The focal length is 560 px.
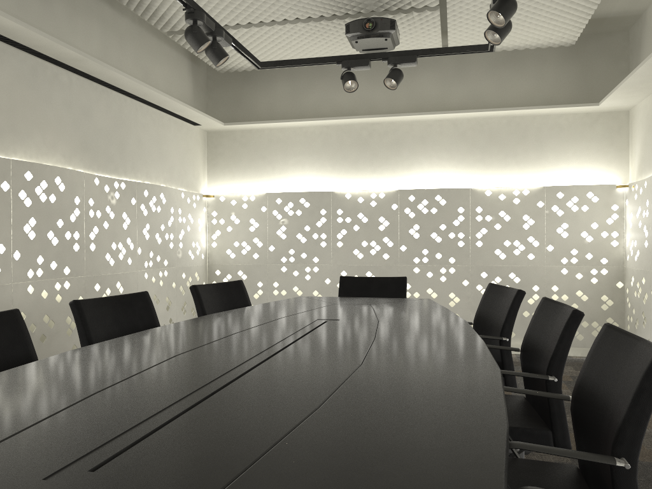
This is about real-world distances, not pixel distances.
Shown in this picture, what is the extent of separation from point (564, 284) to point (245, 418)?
4129 millimetres

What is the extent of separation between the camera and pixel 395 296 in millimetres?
3373

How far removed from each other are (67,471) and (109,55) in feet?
12.1

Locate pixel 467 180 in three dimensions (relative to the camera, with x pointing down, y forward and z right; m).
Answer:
(-0.55, 4.88, 1.22)

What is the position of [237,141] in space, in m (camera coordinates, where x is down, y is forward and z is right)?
(-0.98, 5.35, -0.84)

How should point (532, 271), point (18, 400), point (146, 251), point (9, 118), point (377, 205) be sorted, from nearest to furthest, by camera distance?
point (18, 400), point (9, 118), point (146, 251), point (532, 271), point (377, 205)

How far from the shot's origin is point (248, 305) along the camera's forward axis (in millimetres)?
3141

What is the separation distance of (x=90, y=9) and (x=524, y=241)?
11.9 feet

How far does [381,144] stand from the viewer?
16.6 feet

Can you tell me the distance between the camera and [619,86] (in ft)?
12.7

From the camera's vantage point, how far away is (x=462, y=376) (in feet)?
4.35

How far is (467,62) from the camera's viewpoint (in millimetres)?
4873

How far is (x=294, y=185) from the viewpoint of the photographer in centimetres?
523

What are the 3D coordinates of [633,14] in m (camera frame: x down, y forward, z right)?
(-1.74, 4.27, 2.32)

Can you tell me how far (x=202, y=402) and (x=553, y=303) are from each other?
1.44 meters

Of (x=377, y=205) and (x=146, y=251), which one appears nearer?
(x=146, y=251)

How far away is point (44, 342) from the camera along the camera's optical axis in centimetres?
319

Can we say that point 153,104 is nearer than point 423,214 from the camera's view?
Yes

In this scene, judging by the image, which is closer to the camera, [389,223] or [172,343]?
[172,343]

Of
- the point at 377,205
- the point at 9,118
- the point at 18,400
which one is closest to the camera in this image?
the point at 18,400

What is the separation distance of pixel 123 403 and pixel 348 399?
0.45m

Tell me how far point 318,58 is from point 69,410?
284cm

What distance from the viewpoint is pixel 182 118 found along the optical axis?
4817 mm
